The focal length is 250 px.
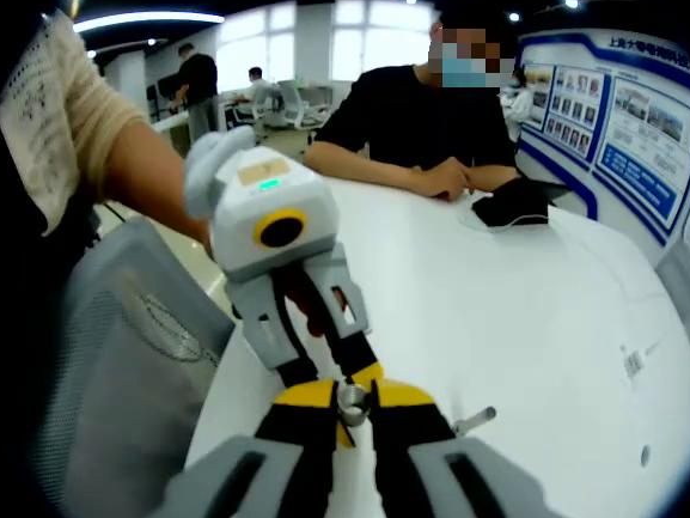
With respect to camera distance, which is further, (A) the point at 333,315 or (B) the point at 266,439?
(A) the point at 333,315

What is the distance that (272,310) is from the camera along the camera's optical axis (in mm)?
145

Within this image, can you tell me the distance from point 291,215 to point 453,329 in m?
0.233

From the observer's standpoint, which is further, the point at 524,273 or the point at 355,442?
the point at 524,273

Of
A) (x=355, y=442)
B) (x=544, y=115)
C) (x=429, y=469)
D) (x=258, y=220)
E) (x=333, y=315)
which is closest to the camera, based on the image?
(x=429, y=469)

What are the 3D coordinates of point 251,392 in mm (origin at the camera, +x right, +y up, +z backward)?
(-90, -127, -203)

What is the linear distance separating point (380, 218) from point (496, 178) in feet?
1.104

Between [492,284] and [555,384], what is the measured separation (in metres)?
0.173

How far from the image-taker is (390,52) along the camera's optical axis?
3.019 m

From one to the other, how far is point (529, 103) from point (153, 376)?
2.757 metres

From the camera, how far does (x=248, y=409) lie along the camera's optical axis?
19.0 cm

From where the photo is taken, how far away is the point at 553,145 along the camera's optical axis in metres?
2.086

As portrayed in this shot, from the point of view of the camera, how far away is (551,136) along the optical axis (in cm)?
207.9

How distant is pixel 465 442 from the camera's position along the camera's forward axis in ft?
0.158

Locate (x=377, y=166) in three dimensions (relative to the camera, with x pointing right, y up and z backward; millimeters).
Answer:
(70, 204, -528)

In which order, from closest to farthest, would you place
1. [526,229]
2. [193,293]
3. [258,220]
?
1. [258,220]
2. [193,293]
3. [526,229]

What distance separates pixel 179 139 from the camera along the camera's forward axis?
271.9 centimetres

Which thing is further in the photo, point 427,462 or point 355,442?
point 355,442

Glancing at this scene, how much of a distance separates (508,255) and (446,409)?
0.972 ft

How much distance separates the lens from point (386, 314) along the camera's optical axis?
280mm

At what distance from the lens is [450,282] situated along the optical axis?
1.043 feet

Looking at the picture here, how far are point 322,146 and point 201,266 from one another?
135.4 centimetres

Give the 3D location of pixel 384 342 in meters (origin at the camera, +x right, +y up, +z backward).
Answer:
(0.041, -0.088, -0.251)
